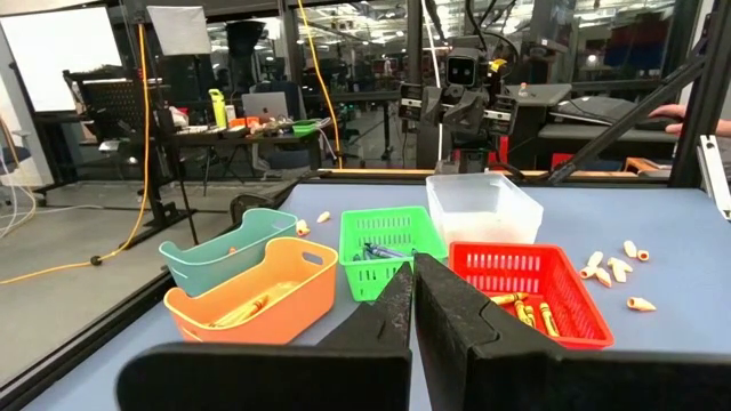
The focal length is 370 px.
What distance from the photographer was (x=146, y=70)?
2.092 m

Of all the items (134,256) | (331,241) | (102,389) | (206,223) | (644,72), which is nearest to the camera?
(102,389)

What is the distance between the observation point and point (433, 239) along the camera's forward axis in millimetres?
426

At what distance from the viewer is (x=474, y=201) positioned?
622 mm

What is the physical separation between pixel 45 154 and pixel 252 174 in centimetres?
217.9

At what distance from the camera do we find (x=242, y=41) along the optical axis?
3.451 m

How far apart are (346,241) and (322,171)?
1.512 feet

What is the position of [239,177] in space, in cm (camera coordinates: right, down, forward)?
(-137.4, -33.6, 391.5)

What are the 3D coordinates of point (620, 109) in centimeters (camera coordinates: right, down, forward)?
(74.5, -29.7, 108.4)

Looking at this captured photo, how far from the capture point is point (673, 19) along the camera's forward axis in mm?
3257

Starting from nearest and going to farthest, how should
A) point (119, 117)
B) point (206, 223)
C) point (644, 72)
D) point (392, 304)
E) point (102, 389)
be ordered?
point (392, 304)
point (102, 389)
point (119, 117)
point (206, 223)
point (644, 72)

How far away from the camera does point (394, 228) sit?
1.695 feet

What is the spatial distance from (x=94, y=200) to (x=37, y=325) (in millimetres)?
2182

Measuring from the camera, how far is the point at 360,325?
6.5 cm

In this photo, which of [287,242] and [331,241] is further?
[331,241]

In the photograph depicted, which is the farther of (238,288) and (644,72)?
(644,72)

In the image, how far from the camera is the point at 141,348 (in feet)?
1.160

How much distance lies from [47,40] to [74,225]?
187.2cm

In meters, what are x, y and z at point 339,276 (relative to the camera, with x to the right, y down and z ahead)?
(-0.036, 0.083, 0.455)

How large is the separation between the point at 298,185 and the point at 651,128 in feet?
2.834

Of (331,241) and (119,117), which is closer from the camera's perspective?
(331,241)

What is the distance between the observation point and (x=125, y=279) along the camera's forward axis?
2.166 metres

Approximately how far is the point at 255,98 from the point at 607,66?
10.563 feet
